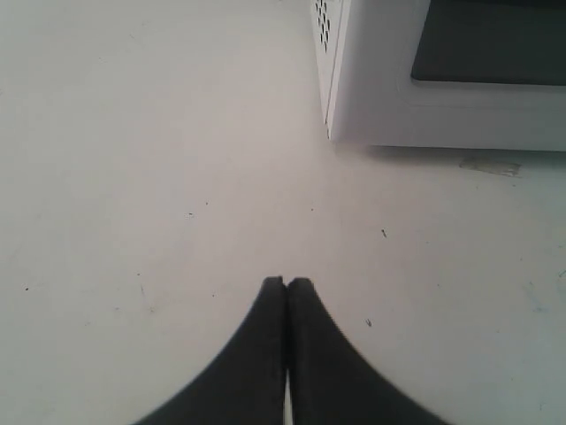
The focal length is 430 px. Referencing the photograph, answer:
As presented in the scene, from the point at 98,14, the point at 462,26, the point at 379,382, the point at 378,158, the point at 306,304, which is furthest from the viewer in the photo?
the point at 98,14

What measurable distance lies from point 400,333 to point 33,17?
58.6cm

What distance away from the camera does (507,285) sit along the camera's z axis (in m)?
0.282

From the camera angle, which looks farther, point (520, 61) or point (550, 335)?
point (520, 61)

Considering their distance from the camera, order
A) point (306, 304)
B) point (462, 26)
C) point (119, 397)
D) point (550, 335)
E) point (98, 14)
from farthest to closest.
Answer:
point (98, 14)
point (462, 26)
point (550, 335)
point (119, 397)
point (306, 304)

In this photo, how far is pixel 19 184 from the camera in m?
0.328

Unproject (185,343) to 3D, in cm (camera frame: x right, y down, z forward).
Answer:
(-5.2, 8.2, 23.9)

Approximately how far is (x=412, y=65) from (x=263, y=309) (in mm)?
258

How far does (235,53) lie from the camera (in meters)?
0.517

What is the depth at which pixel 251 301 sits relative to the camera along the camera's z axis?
0.856ft

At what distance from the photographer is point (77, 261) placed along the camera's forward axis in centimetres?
27.7

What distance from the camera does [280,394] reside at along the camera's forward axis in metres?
0.068

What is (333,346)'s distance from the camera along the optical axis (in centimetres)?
8.2

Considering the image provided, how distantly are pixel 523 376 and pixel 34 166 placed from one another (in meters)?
0.360

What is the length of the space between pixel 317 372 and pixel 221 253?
21.9cm

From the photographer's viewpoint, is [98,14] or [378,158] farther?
[98,14]

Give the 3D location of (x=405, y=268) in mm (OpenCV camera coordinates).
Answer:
(82, 50, 287)

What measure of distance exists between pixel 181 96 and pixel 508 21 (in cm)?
29.1

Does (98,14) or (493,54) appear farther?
(98,14)

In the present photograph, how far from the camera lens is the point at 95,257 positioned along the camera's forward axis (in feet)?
0.918

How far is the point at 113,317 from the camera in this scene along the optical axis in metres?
0.248

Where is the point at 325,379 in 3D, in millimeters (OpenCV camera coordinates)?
(7, 30, 71)

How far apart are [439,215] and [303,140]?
13.4 cm
